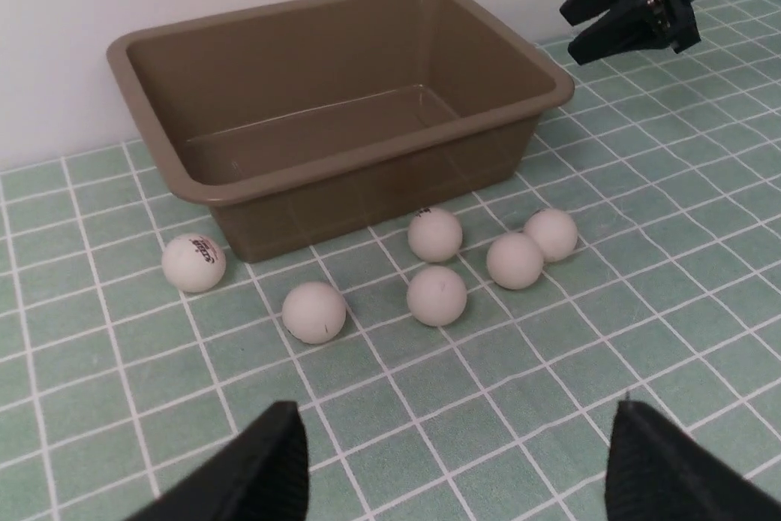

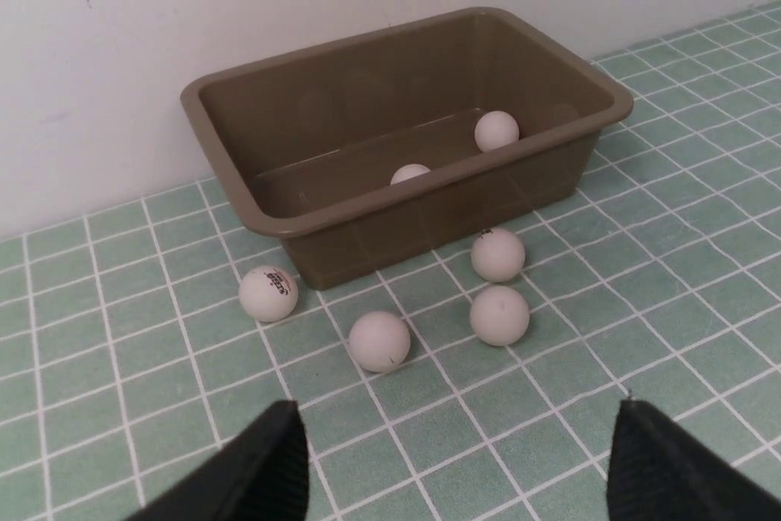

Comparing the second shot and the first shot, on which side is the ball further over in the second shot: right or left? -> Right.
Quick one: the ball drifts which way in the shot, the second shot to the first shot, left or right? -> Left.
